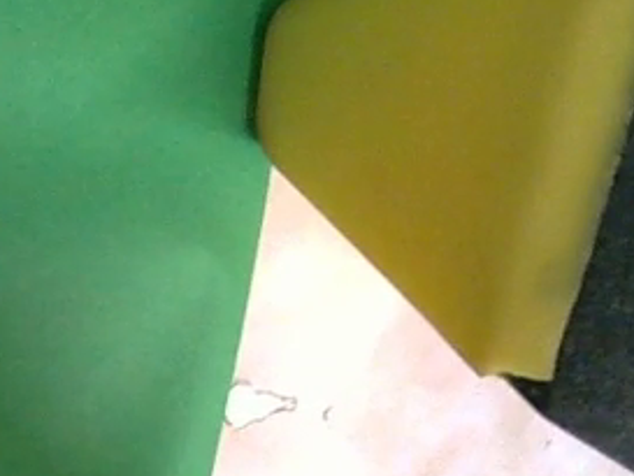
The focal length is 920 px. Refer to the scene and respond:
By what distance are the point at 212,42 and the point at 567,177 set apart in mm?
35

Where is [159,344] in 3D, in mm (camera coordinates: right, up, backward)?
(-15, -10, -88)

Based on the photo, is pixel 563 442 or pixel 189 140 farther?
pixel 563 442

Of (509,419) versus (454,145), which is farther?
(509,419)

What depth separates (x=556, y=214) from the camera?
67mm

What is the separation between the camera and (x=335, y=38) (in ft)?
0.262

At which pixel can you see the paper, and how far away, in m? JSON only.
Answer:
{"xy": [3, 265], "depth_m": 0.074}

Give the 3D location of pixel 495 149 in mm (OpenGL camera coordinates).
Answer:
(12, 6, -68)

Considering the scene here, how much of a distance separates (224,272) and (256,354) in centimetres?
1.4

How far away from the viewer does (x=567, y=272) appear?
0.222ft

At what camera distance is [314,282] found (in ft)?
0.350

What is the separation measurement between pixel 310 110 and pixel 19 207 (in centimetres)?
2.7

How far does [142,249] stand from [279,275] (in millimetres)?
22

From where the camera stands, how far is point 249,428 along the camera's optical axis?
10.5cm

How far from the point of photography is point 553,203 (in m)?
0.066

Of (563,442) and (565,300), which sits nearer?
(565,300)

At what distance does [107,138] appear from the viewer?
78 mm

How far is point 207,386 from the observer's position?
9.5 centimetres
